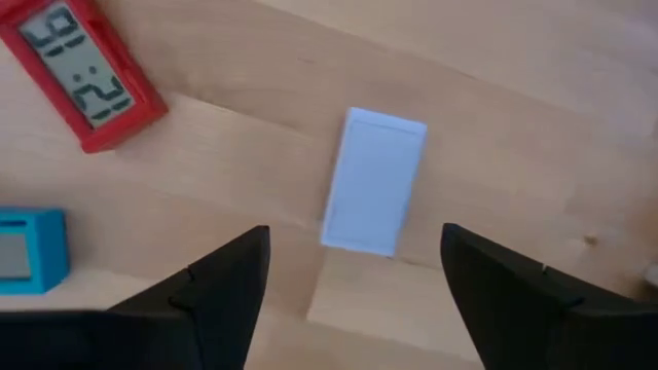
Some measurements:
Based on the photo, the length of the pale blue block located at (382, 144) is estimated at 6.2 cm.
The segment joining the pale blue block located at (382, 144) and the red digital clock located at (58, 34) has a length of 13.8 cm.
Side to side, the width of the pale blue block located at (382, 144) is about 3.5 cm.
